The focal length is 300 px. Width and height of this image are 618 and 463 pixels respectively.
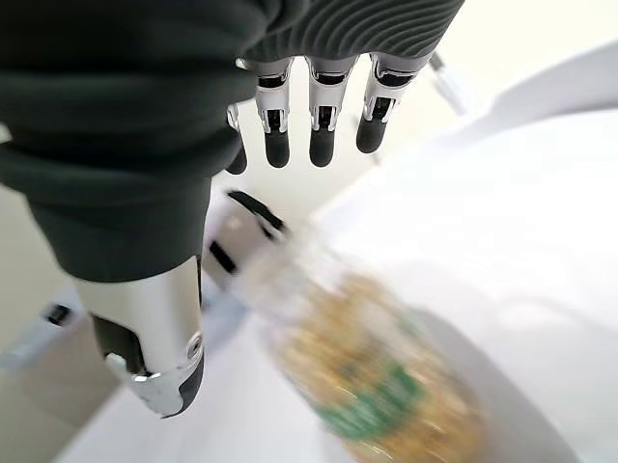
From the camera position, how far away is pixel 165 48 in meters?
0.043

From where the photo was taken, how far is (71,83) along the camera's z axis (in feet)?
0.135

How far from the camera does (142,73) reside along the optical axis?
0.141 ft

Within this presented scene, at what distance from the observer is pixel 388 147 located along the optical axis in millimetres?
623

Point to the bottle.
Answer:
[372, 385]
